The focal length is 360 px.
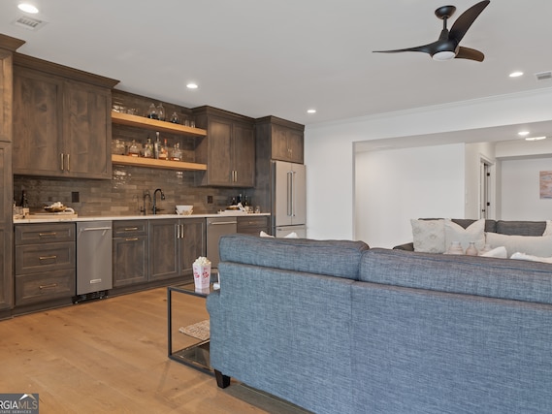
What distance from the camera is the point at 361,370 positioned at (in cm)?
145

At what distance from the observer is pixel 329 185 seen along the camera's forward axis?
21.0 feet

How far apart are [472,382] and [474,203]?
643 centimetres

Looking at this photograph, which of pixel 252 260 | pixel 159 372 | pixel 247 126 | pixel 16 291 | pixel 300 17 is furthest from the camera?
pixel 247 126

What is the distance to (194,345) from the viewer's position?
260cm

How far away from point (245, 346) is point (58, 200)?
133 inches

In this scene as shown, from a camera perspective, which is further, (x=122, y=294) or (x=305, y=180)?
(x=305, y=180)

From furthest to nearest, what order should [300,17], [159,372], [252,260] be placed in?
[300,17] > [159,372] > [252,260]

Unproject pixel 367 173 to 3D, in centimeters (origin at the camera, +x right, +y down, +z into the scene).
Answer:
(189, -70, 737)

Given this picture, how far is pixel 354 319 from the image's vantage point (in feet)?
4.82

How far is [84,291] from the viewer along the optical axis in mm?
3869

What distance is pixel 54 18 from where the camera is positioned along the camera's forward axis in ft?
9.50

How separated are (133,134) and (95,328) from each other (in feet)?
8.92

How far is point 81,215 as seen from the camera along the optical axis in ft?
14.3

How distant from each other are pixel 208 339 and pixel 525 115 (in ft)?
15.7

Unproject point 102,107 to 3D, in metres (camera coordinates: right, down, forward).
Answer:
(-2.00, -1.15, 4.21)

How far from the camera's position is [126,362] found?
242 centimetres

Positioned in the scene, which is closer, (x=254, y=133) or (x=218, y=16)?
(x=218, y=16)

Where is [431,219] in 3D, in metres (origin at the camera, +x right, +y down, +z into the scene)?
(1.96, 0.16, 4.47)

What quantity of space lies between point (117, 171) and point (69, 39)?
72.2 inches

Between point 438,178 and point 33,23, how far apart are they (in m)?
6.12

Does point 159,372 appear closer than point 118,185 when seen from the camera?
Yes

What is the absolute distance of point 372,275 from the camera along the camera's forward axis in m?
1.49
